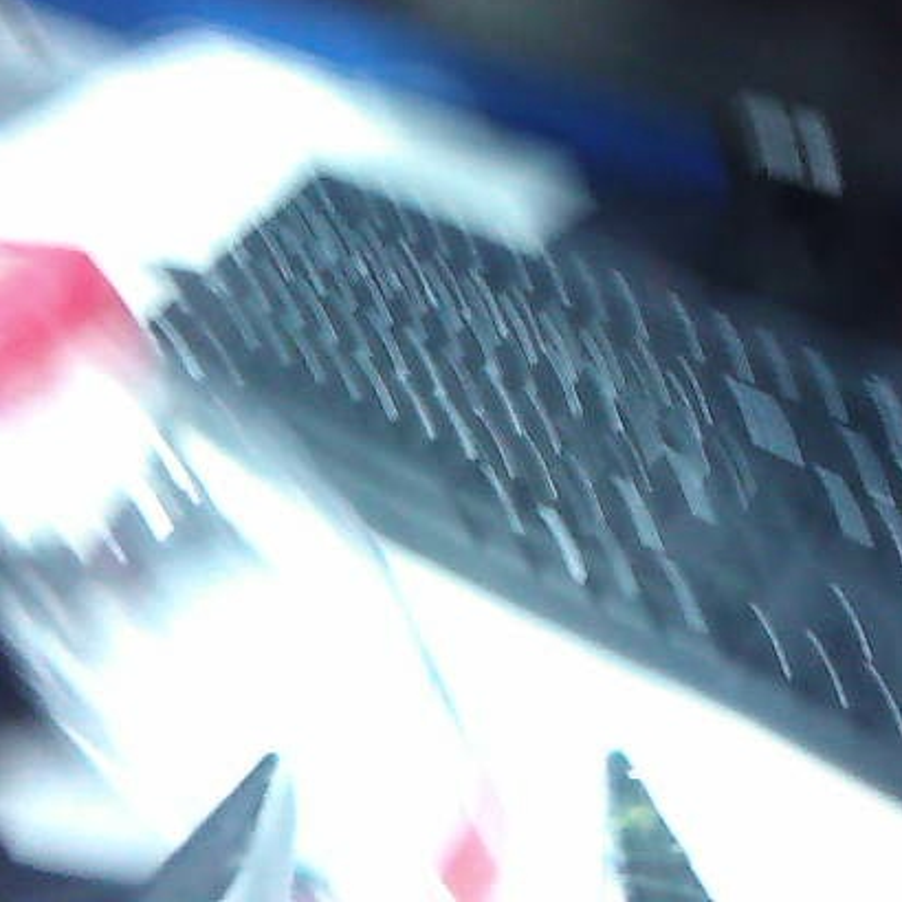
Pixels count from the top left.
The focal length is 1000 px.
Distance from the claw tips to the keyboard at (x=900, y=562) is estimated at 11 inches.
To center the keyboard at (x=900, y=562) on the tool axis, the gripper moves 5 inches to the right and 6 inches down.
